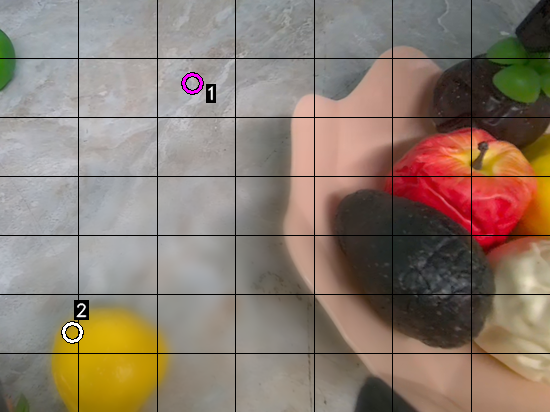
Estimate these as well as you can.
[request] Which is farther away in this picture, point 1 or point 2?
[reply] Point 1
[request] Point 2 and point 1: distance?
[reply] 243 millimeters
